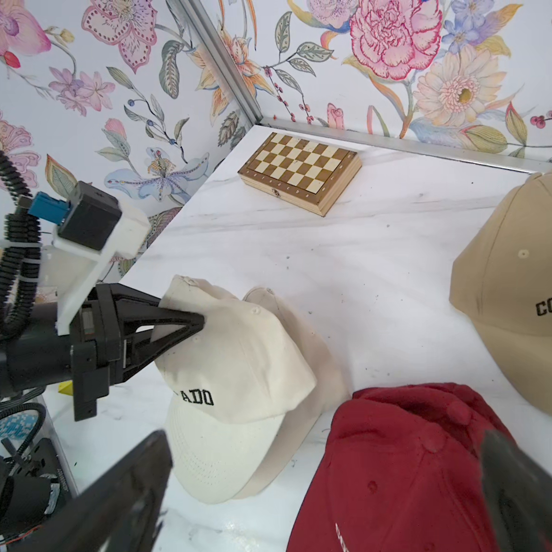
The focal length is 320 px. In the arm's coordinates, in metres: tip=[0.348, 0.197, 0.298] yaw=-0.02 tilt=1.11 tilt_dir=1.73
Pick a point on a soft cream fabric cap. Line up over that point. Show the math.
Soft cream fabric cap: pixel (234, 362)
Where the gripper would land: (401, 485)
Gap right in the image: about -0.137 m
Gap up in the image: about 0.090 m
Image right, in the arm's axes = (cos(yaw), sin(yaw)) = (cos(-0.02), sin(-0.02)) = (1.000, -0.020)
Image up, in the arm's axes = (-sin(yaw), cos(yaw)) = (0.020, 1.000)
Move = gap right * image right + gap up * image up = -0.137 * (1.000, -0.020) + 0.090 * (0.020, 1.000) = (-0.135, 0.093) m
Target = tip + move = (0.348, 0.197) + (-0.135, 0.093) = (0.213, 0.290) m
Distance to move = sqrt((-0.135)^2 + 0.093^2) = 0.164 m
Lined up before the move (within 0.02 m)? 0.164 >= 0.02, so no
